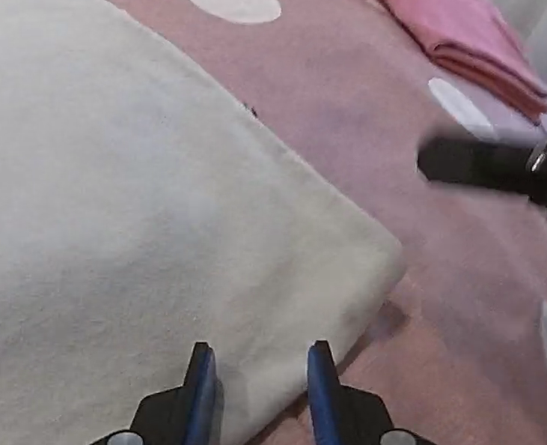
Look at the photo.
Q1. 150 mm: is the pink dotted bedspread at column 465, row 233 farther than that from the camera?
A1. Yes.

Q2. closer to camera: the spot at column 52, row 395 or the folded pink garment at column 465, row 38?
A2. The spot at column 52, row 395.

Q3. which of the spot at column 421, row 65 and the spot at column 499, row 204 does the camera see from farther away
A3. The spot at column 421, row 65.

Q4. From the camera's point of view, is the spot at column 29, row 13 or the spot at column 215, row 202 farther away?
A4. The spot at column 29, row 13.

Q5. Report the depth value at the spot at column 304, row 210. [millimeters]
A5. 176 mm.

Q6. camera to the spot at column 369, row 344 distance pls
[millimeters]
A6. 152 mm.

